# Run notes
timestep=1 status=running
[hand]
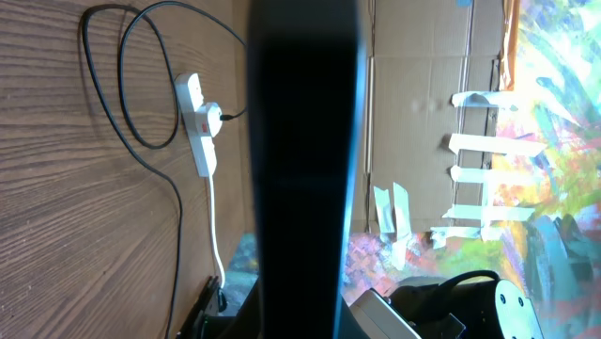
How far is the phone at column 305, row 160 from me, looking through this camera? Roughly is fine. 5cm.
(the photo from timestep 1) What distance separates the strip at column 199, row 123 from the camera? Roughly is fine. 54cm.
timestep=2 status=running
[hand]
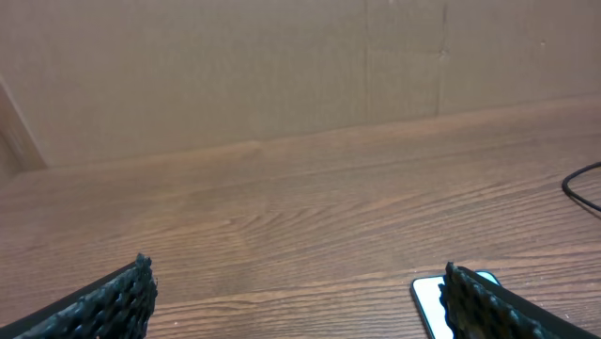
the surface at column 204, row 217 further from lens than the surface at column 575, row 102 No.
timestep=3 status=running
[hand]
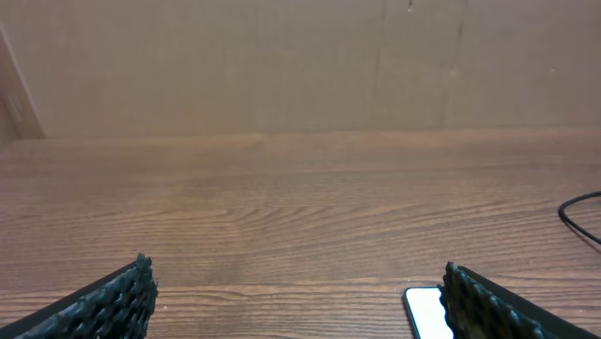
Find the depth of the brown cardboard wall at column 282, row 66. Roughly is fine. 57cm.
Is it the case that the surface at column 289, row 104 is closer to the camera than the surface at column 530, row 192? No.
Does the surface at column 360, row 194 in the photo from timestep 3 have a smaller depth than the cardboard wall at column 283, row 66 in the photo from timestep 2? Yes.
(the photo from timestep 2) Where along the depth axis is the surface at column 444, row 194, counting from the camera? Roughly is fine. 40cm.
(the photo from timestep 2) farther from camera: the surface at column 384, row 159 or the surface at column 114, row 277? The surface at column 384, row 159.
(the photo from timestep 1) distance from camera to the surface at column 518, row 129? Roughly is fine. 104cm.
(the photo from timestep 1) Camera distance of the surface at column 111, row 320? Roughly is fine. 34cm.
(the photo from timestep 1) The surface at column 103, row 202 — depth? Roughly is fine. 33cm.
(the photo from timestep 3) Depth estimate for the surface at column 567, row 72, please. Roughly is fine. 59cm.
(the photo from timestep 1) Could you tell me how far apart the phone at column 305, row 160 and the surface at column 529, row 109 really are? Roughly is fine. 126cm.
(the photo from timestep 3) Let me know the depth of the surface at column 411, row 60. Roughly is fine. 57cm.
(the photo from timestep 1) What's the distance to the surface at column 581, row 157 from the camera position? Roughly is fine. 106cm.
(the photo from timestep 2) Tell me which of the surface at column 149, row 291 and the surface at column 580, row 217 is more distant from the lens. The surface at column 580, row 217.
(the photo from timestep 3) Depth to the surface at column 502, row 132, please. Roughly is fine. 60cm.
